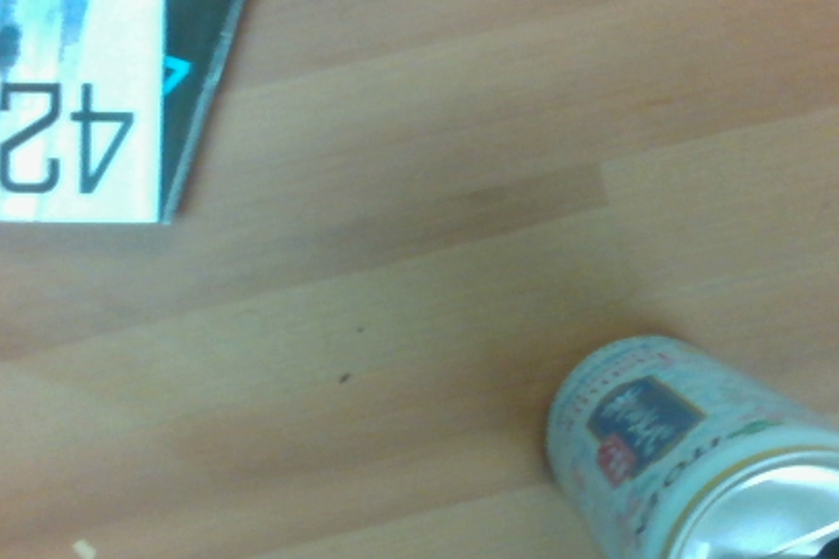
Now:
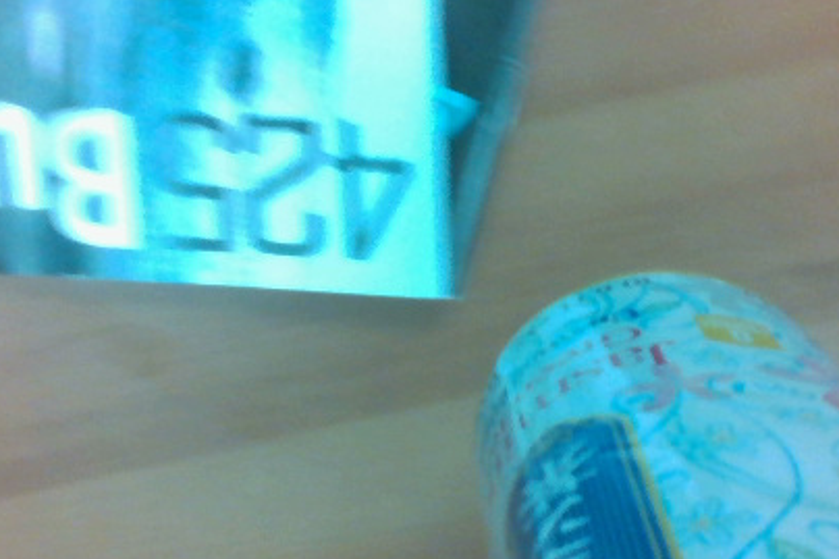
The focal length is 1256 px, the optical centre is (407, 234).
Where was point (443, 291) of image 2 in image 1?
[152, 216]
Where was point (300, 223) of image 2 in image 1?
[40, 166]
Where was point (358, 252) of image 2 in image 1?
[85, 187]
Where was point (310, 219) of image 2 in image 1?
[49, 162]
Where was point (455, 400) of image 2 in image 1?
[186, 318]
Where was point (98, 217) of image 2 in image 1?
out of view
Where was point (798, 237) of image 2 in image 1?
[457, 171]
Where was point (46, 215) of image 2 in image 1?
out of view
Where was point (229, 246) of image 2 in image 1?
out of view
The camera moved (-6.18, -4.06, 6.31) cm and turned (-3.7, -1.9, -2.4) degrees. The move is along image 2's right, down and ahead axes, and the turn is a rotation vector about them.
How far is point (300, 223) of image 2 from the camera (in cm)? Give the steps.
Same point in image 1: (40, 166)
Lens distortion: small
Without the rotation = (40, 166) rotated by (3.7, 1.9, 2.4) degrees = (88, 71)
Shift in x = 88 - 300 = -212 px
Pixels from centre = 88 - 407 = -319 px
Depth = (focal length · move right - pixels from centre · move ahead) / shift = (1256 · (-6.18) - (-319) · 6.31) / (-212) = (-7762.08 - (-2012.89)) / (-212) = -5749.19 / (-212) = 27.1 cm
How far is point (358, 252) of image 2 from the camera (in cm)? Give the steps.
Same point in image 1: (85, 187)
Lens distortion: small
Without the rotation = (85, 187) rotated by (3.7, 1.9, 2.4) degrees = (132, 94)
Shift in x = 132 - 358 = -226 px
Pixels from centre = 132 - 407 = -275 px
Depth = (focal length · move right - pixels from centre · move ahead) / shift = (1256 · (-6.18) - (-275) · 6.31) / (-226) = (-7762.08 - (-1735.25)) / (-226) = -6026.83 / (-226) = 26.7 cm
